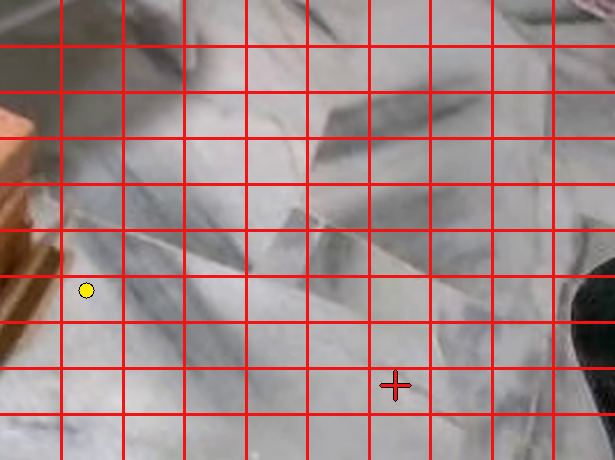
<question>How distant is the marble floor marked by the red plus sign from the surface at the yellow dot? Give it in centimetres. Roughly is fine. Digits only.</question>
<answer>37</answer>
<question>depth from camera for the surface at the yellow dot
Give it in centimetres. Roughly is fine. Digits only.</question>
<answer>104</answer>
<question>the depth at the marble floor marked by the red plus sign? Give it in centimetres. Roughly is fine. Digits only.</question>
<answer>108</answer>
